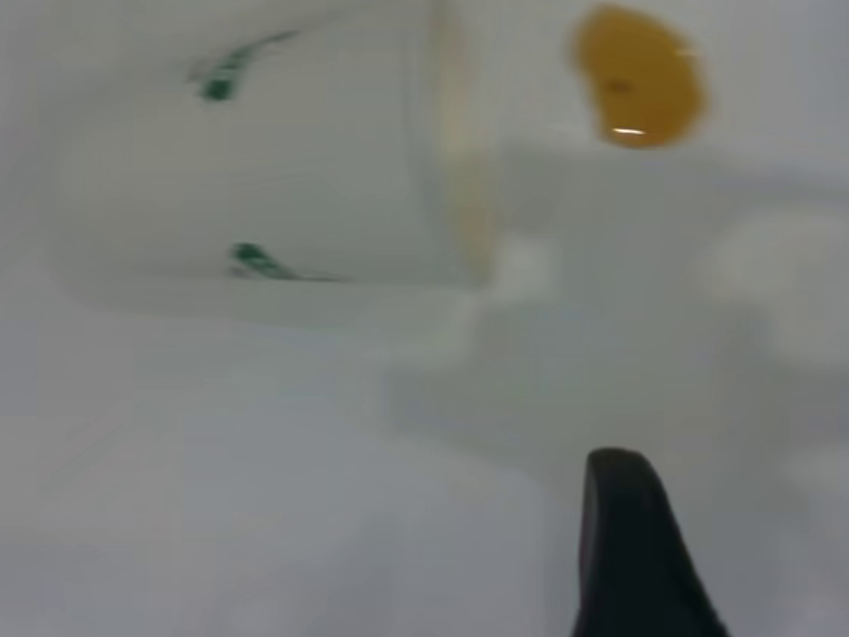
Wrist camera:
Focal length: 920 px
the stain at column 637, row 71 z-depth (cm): 32.3
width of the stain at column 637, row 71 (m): 0.038
